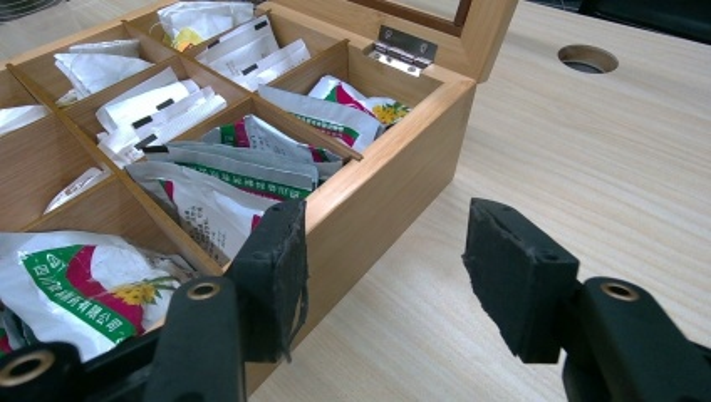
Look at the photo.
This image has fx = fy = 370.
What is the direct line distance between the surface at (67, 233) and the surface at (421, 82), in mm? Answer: about 173 millimetres
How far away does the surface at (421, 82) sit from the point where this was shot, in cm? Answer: about 19.2 centimetres
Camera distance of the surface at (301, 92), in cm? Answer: about 20.2 centimetres
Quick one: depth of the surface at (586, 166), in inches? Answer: about 9.6 inches
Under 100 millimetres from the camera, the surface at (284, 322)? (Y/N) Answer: Y
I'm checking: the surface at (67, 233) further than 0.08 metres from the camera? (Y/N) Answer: Y
